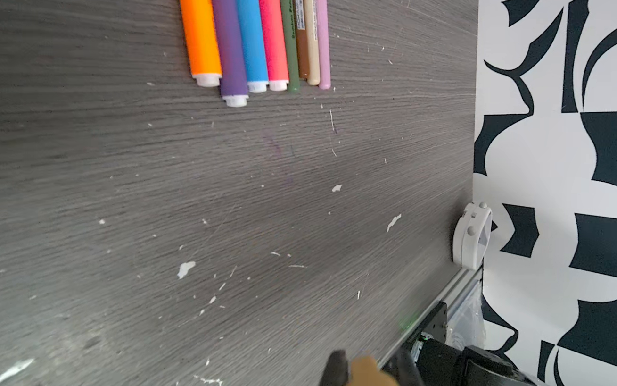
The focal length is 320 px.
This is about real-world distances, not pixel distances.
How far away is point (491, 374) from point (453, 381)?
0.157 feet

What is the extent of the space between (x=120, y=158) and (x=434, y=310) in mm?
450

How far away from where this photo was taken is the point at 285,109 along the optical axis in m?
0.243

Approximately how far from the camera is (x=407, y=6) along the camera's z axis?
0.341m

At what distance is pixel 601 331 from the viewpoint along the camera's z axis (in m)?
0.490

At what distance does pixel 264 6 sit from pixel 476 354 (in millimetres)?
396

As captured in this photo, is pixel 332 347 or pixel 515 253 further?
pixel 515 253

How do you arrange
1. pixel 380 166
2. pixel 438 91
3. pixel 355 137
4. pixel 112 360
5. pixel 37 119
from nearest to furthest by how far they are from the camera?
pixel 37 119, pixel 112 360, pixel 355 137, pixel 380 166, pixel 438 91

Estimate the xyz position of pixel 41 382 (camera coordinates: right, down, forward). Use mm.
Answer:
(-117, 80, 169)

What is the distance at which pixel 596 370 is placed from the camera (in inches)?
20.00

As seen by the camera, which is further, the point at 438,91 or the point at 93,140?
the point at 438,91

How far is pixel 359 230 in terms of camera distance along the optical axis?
0.321 metres

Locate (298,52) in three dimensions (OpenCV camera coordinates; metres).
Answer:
(-0.005, -0.096, 0.236)

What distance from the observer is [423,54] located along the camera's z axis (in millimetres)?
376

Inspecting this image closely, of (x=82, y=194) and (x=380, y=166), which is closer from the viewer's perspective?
(x=82, y=194)

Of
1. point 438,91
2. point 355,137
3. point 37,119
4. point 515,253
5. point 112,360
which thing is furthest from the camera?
point 515,253

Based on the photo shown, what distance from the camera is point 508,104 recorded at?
21.09 inches

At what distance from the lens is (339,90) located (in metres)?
0.279

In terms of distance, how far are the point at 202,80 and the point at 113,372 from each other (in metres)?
0.153

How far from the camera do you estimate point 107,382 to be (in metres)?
0.186

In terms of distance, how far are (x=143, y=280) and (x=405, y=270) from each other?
0.996 feet

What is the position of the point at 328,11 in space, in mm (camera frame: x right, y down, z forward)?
(19, -140, 261)

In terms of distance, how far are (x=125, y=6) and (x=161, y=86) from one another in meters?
0.036
